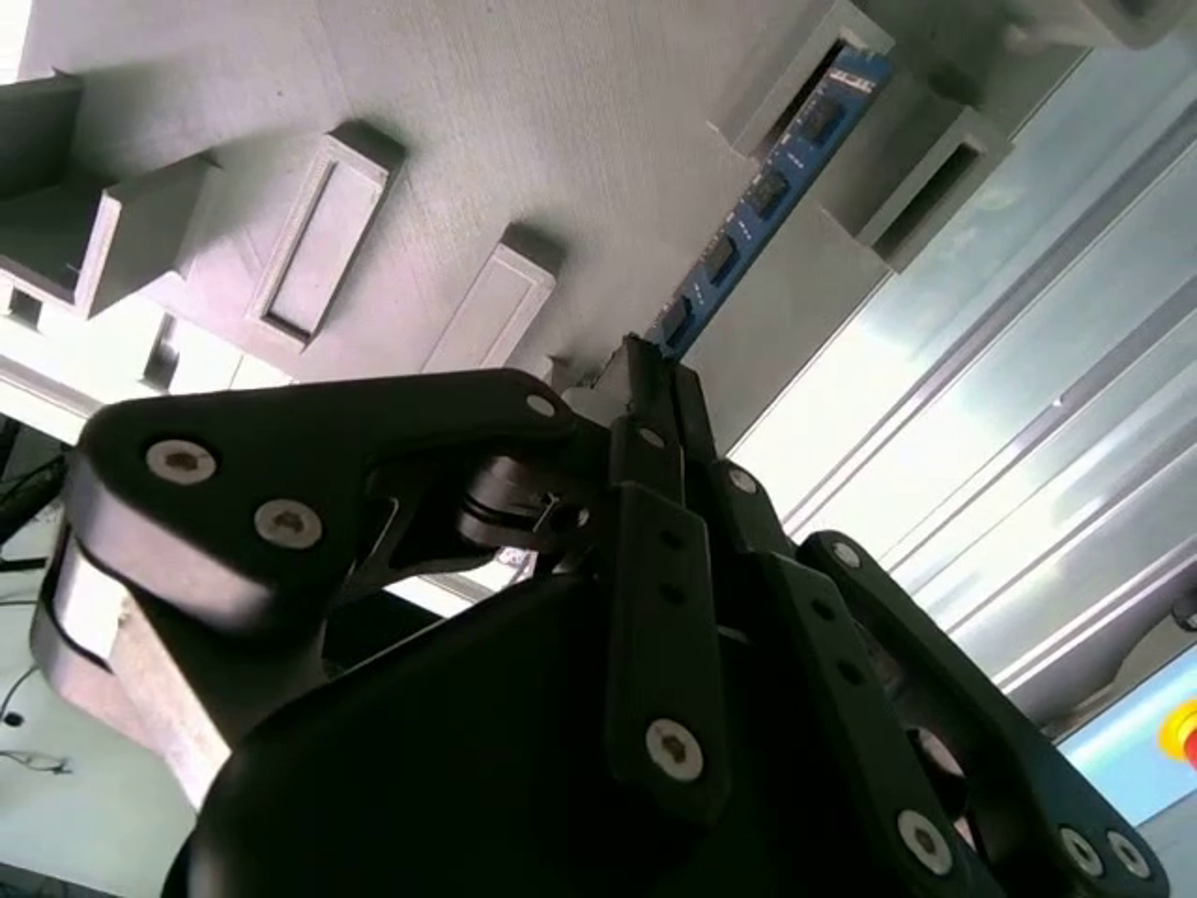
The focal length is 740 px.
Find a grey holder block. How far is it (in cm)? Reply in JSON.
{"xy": [356, 167], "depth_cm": 17.4}
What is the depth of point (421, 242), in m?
0.194
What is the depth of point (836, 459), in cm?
23.4
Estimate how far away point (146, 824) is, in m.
1.637
